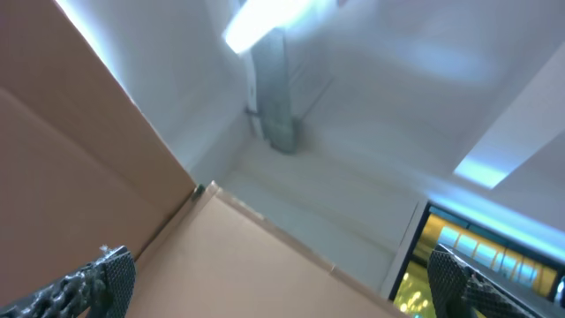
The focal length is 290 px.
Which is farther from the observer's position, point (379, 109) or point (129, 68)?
point (379, 109)

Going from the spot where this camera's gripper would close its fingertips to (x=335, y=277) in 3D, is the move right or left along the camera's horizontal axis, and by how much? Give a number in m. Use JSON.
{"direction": "right", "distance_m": 0.161}

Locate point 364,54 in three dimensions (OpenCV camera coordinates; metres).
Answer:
(0.675, -0.886, 2.404)

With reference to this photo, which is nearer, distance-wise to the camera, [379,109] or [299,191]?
[379,109]

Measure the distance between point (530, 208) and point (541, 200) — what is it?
13.9 centimetres

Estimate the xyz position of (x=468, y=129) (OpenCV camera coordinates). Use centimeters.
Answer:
(151.6, -24.9, 233.8)

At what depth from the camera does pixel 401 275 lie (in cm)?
275.1

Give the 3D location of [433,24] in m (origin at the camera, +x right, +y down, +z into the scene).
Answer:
(1.009, -0.911, 1.910)

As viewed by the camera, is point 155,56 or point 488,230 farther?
point 488,230

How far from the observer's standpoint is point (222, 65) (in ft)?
9.38

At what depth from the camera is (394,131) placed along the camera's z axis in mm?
2911

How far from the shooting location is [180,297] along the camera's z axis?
85.4 cm

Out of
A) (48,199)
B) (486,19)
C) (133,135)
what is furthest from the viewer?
(486,19)

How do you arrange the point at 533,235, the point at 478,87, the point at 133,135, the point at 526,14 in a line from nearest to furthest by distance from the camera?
the point at 133,135, the point at 526,14, the point at 478,87, the point at 533,235

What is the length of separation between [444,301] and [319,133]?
3.16m

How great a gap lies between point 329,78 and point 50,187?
2.60 metres

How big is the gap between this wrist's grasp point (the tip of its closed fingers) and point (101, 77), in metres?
0.56

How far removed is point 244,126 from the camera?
3.15m

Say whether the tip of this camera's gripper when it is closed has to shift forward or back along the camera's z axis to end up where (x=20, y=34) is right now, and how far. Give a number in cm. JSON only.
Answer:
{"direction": "forward", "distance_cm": 29.2}

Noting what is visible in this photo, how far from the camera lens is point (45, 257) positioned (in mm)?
590

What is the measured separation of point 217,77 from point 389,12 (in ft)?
5.49

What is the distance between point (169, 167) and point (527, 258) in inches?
131.70

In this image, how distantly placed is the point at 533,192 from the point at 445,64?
133.3cm

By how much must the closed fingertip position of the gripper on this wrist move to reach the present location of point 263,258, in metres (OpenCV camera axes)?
(-0.065, 0.282, 0.822)

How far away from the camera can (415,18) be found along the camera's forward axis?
76.91 inches

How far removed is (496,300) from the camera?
0.214ft

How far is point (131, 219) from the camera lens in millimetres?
765
